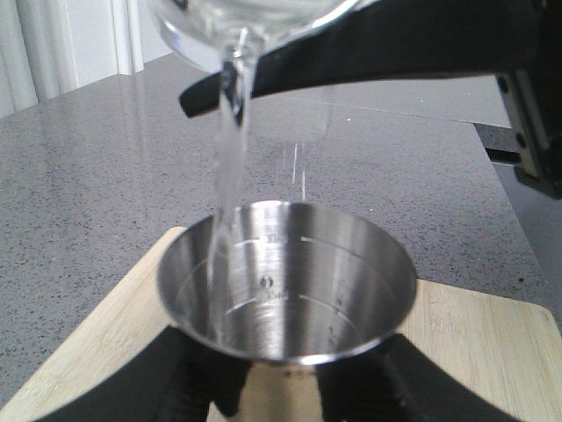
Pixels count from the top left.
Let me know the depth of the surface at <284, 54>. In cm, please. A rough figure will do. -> ~9 cm.
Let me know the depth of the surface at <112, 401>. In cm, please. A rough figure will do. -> ~6 cm.
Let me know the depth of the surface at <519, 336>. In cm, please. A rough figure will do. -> ~27 cm.
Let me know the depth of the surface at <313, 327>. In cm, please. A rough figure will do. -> ~10 cm.
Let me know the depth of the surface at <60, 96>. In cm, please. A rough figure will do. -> ~66 cm.
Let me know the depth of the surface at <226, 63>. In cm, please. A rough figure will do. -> ~8 cm.
